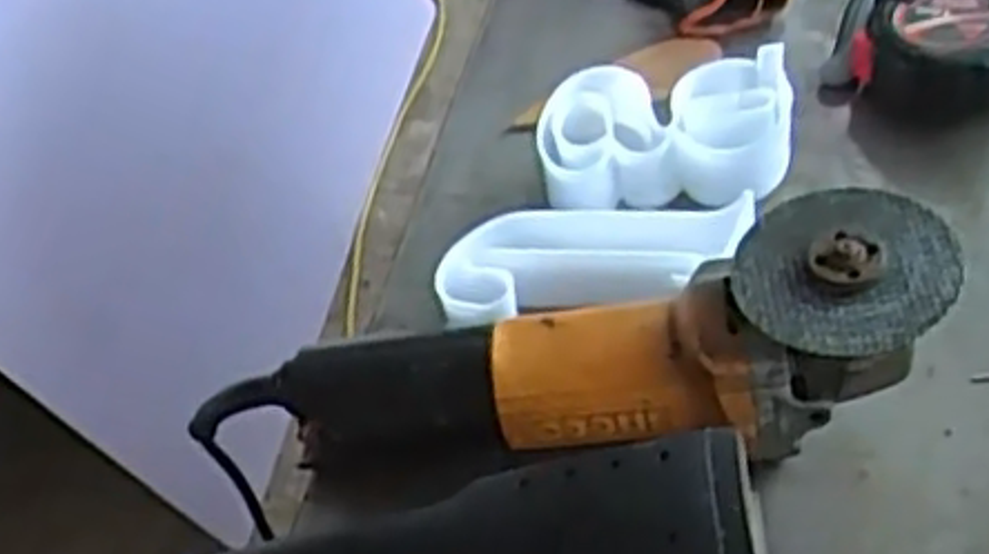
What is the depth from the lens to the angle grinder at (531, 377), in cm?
57.2
